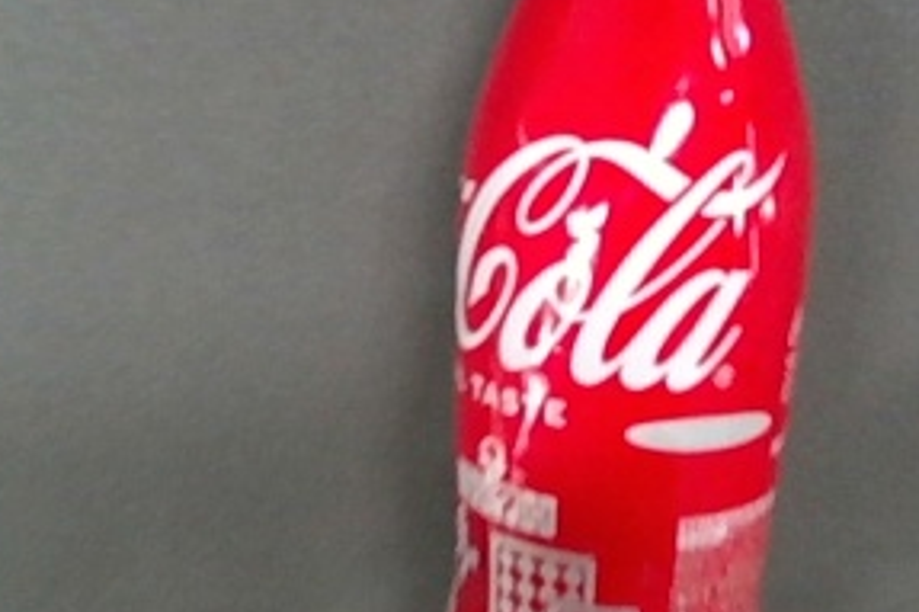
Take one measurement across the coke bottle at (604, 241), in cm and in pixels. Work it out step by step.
Physical span ≈ 4.8 cm
Endpoints: (460, 235), (808, 251)
Apparent span = √((808 - 460)² + (251 - 235)²) = 348 px
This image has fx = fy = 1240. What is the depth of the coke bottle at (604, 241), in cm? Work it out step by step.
Depth = focal length × physical span / apparent span = 1240 × 4.8 / 348 = 17.1 cm
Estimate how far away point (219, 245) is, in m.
0.201
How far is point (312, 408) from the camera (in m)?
0.208
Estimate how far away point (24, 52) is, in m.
0.193
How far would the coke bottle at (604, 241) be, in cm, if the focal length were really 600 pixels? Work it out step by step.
Depth = focal length × physical span / apparent span = 600 × 4.8 / 348 = 8.3 cm
